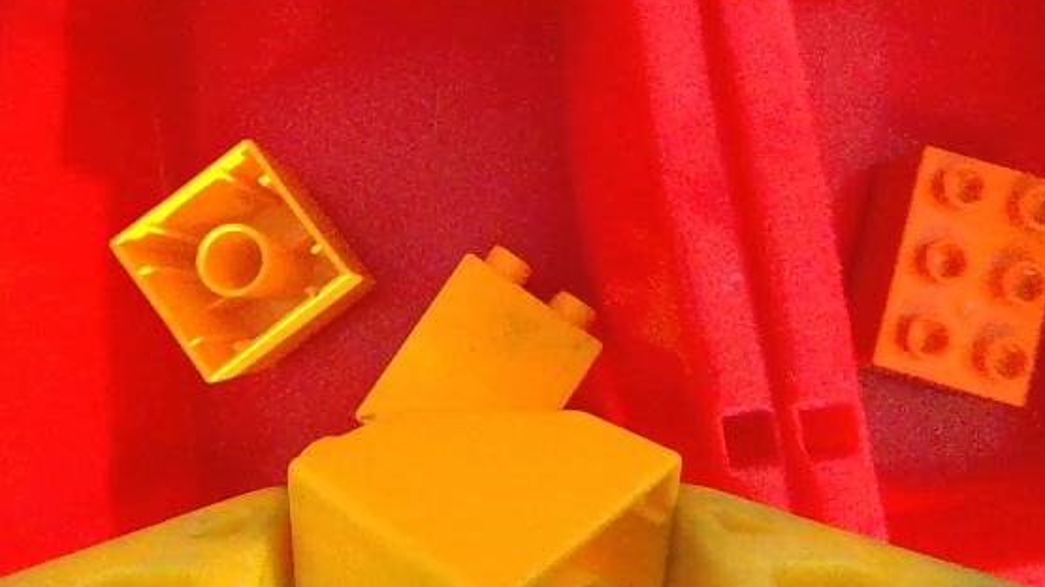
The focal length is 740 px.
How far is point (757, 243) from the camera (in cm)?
9.8
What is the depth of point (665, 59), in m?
0.10
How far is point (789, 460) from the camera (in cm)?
9.4
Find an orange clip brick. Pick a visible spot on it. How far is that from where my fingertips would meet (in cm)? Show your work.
Where the fingertips would meet: pixel (477, 528), depth ≈ 9.3 cm
Orange clip brick: pixel (948, 303), depth ≈ 15.2 cm
Forward = object depth − fingertip depth = 15.2 − 9.3 = 5.9 cm
Right of the fingertips ≈ 9.8 cm
Down from the fingertips ≈ -2.4 cm
Straight-line distance = √(forward² + right² + down²) = √(5.9² + 9.8² + (-2.4)²) = 11.7 cm
